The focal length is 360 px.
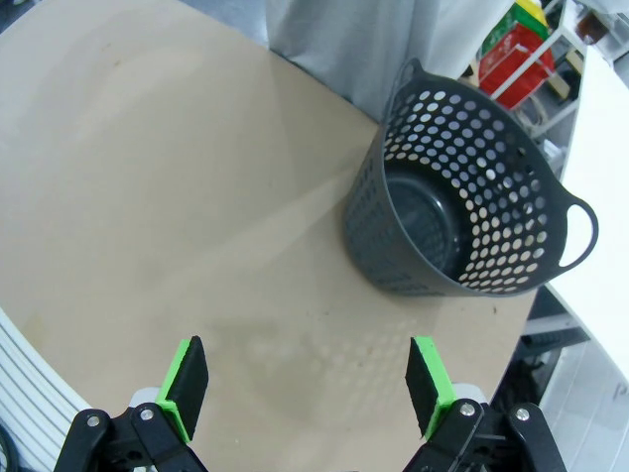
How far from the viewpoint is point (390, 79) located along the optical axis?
1.608ft

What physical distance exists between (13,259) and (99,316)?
17.0 centimetres

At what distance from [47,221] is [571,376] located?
2.03 m

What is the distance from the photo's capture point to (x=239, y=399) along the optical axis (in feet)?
1.35

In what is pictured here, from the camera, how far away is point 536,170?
386 millimetres

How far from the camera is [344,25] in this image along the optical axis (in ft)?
1.50

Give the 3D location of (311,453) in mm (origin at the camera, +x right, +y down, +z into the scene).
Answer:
(-5, 285, 412)

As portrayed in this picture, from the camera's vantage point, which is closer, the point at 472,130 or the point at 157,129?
the point at 472,130

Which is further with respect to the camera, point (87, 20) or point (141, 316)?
point (87, 20)

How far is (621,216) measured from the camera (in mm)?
730

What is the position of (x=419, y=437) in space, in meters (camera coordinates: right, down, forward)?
(0.152, 0.291, 0.448)

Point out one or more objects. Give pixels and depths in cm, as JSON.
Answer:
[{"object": "basket", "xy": [461, 216], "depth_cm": 52.9}]

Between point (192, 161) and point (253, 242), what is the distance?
5.83 inches

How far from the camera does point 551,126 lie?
1872 millimetres

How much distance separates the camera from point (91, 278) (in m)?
0.41

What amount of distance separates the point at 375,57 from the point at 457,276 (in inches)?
13.48

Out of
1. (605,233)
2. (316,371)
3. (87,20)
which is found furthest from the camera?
(605,233)

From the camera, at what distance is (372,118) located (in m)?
0.58
